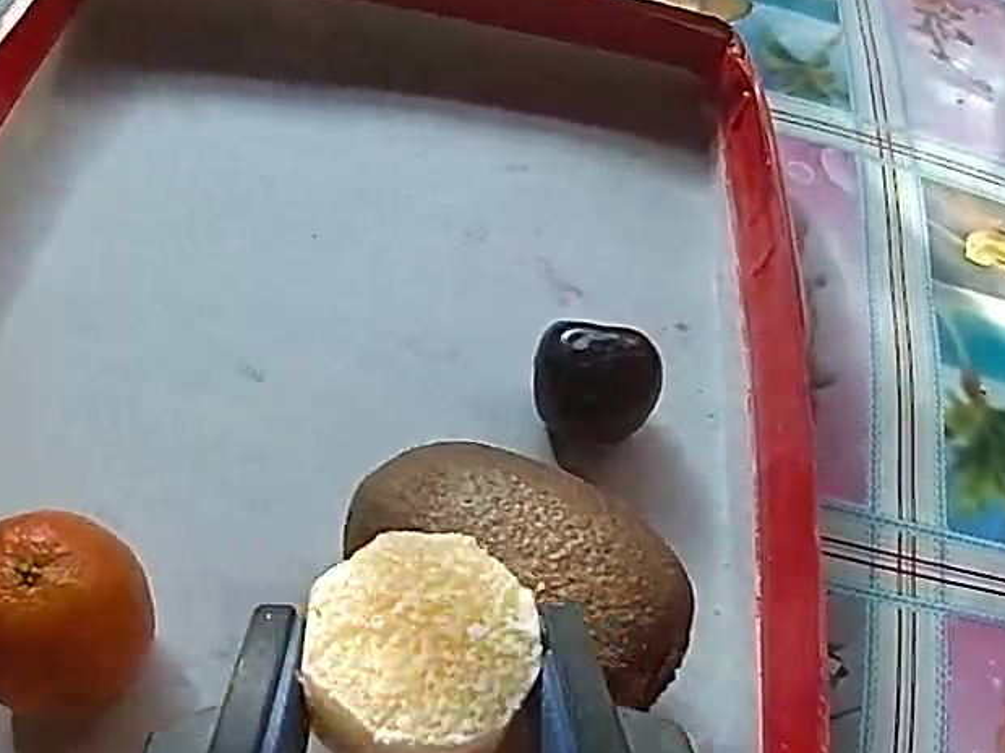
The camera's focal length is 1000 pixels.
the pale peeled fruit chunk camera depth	0.11 m
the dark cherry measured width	0.03 m
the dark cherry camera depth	0.20 m
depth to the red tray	0.21 m
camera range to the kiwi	0.16 m
